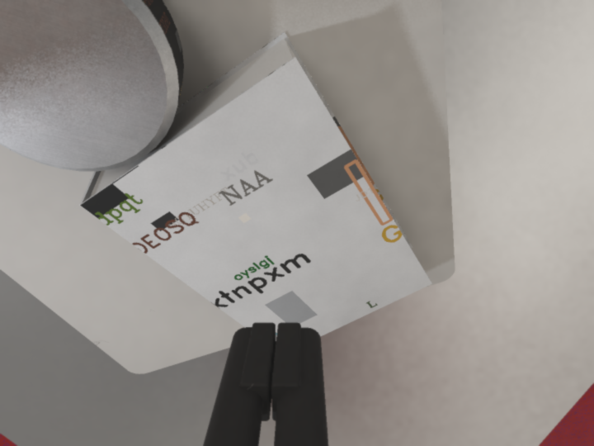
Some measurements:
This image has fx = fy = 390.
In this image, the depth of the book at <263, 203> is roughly 7.6 in.
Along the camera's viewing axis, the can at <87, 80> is 5.7 in out.
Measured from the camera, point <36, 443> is 15.4 in away.
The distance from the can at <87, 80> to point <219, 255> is 4.1 in.
